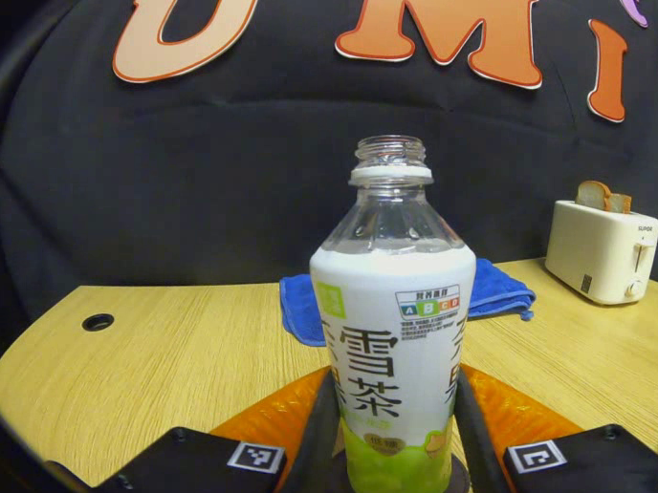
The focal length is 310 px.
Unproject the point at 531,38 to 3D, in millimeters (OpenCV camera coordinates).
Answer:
(195, -253, 195)

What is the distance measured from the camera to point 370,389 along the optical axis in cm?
8.5

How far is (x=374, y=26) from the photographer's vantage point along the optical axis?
0.636ft

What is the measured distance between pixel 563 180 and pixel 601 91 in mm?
160

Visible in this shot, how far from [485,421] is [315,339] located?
4.63 inches

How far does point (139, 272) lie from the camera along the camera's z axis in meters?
0.25

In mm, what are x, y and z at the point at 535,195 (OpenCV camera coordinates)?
(217, -63, 269)

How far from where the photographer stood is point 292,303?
212mm

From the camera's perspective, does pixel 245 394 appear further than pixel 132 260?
No

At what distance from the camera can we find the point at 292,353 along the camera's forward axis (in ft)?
0.55

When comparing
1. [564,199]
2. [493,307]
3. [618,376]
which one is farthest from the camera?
[564,199]

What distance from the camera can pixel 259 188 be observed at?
0.24m

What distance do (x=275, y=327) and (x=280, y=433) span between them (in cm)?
11.9

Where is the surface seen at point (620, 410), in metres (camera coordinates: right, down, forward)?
(0.137, 0.098, 0.077)

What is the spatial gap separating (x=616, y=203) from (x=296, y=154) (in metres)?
0.30

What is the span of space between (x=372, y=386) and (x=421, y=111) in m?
0.24

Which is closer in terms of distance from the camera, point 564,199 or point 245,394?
point 245,394

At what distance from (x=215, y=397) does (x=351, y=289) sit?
0.10 m

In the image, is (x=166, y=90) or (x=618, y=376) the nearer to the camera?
(x=618, y=376)

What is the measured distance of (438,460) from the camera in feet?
0.29

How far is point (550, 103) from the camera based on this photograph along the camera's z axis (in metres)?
0.23

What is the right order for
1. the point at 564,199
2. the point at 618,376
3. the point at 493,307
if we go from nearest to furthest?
the point at 618,376 → the point at 493,307 → the point at 564,199

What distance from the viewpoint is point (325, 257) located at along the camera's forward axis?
0.275 ft
